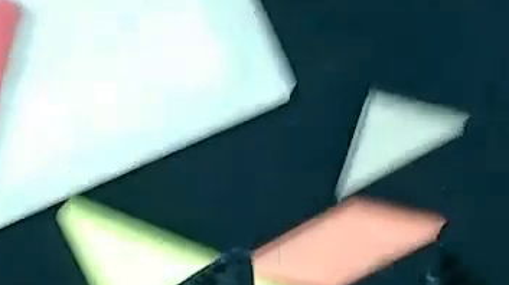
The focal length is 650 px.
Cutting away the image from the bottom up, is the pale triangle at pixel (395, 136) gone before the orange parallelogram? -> no
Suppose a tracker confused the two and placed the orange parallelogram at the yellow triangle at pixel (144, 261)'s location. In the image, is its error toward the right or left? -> left
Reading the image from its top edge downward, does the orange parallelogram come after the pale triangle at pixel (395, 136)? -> yes
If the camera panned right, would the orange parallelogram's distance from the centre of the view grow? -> no
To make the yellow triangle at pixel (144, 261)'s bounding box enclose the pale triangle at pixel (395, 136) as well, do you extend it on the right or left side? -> right
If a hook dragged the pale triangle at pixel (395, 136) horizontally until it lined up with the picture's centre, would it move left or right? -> left
